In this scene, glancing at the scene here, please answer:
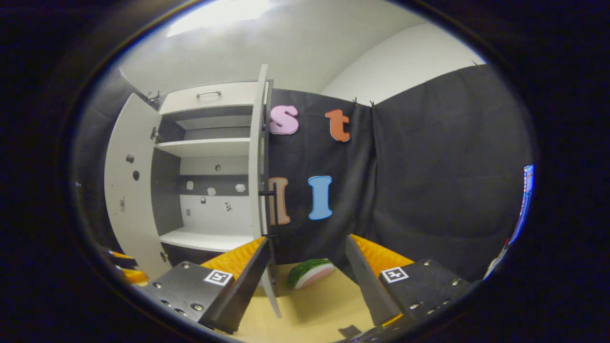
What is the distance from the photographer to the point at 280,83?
6.940 feet

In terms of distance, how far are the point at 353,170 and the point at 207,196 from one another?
0.95 meters

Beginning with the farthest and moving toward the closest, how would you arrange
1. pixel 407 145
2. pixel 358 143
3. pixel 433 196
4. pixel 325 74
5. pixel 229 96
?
pixel 325 74, pixel 358 143, pixel 407 145, pixel 433 196, pixel 229 96

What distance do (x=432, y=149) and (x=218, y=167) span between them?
1223 millimetres

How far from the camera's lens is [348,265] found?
0.97 m

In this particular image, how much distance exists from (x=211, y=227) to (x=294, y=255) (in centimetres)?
55.9

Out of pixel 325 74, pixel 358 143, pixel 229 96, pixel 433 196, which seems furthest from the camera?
pixel 325 74

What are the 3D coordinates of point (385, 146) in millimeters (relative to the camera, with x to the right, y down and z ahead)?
(599, -246, 1026)

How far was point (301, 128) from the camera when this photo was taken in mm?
937

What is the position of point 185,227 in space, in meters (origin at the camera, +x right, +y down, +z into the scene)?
(-0.685, 0.338, 0.622)

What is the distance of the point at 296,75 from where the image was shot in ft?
6.28

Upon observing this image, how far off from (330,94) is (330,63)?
58.0 centimetres

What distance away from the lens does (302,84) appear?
7.121 ft

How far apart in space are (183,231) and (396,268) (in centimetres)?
93.8

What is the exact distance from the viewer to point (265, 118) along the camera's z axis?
50.4 cm

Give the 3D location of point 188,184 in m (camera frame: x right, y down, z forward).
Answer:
(-0.638, 0.055, 0.656)

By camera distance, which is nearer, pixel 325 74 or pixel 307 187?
pixel 307 187

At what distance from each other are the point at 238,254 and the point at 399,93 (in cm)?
134.8

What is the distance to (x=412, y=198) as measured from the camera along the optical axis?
30.75 inches

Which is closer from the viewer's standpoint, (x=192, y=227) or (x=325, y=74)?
(x=192, y=227)

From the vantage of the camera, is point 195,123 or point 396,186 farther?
point 396,186

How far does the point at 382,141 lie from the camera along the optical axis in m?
1.05

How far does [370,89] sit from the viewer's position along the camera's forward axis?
1255 mm
